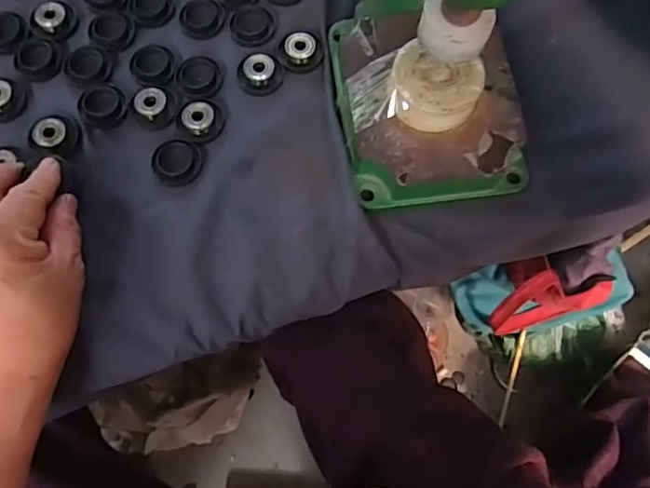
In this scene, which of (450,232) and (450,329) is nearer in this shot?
(450,232)

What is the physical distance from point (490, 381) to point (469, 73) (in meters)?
0.580

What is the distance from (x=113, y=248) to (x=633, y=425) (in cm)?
61.0

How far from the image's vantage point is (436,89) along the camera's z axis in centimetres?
33.6

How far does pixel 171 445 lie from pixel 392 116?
0.605m

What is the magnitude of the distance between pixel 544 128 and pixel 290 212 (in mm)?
187

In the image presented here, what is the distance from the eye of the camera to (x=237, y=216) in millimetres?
367

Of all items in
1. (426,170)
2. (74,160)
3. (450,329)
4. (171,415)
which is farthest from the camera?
(450,329)

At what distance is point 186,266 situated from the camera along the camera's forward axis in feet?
1.167

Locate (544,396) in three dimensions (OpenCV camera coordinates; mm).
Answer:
(309, 215, 781)

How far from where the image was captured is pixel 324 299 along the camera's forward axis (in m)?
0.352

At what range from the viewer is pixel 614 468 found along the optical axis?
0.638 metres

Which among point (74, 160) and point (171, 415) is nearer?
point (74, 160)

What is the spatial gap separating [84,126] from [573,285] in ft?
1.762

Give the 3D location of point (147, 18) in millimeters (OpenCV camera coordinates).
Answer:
(-131, -167, 411)

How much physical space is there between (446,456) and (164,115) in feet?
1.025

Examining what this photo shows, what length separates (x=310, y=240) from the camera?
36.1 cm

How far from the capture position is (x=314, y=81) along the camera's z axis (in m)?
0.397

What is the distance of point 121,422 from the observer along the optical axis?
2.497ft

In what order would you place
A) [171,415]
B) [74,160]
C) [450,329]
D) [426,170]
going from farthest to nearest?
1. [450,329]
2. [171,415]
3. [74,160]
4. [426,170]

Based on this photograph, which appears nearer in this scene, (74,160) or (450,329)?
(74,160)

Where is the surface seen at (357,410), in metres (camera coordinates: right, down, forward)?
(0.022, 0.116, 0.388)

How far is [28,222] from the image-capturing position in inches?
11.92
